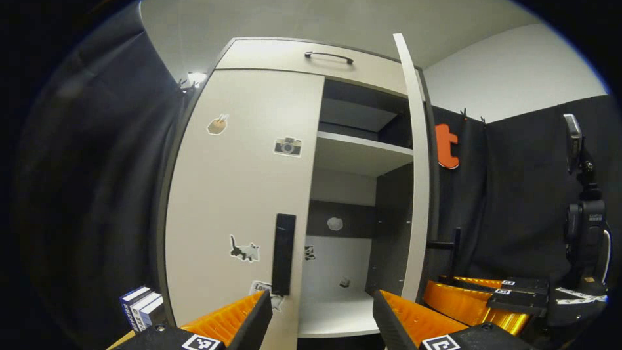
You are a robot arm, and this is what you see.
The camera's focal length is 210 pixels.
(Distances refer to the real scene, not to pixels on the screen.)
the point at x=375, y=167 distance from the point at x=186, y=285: 57.3 cm
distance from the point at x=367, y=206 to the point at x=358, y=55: 53.3 cm
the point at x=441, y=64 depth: 164.7 cm
